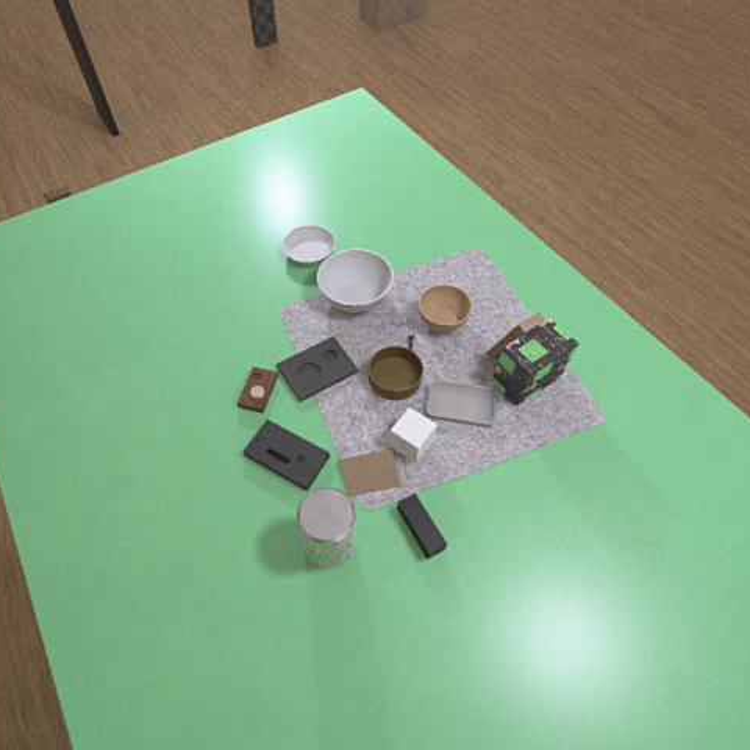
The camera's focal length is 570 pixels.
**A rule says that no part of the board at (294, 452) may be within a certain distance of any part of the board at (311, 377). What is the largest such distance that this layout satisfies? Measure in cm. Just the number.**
5.7

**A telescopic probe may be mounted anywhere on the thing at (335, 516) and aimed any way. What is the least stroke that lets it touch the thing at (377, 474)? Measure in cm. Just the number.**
3.2

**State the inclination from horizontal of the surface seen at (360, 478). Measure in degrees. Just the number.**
9

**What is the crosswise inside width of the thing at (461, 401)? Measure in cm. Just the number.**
6.3

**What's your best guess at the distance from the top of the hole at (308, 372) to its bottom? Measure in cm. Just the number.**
0.5

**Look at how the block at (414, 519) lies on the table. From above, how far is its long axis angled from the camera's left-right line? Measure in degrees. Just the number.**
61

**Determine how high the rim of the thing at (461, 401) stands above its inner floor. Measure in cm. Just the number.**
0.8

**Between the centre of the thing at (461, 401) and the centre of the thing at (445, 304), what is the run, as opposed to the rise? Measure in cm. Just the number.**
17.2

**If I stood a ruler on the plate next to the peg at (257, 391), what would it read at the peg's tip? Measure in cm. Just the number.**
0.7

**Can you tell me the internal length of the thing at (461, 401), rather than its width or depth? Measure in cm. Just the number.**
10.0

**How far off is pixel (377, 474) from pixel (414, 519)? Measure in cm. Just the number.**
9.4

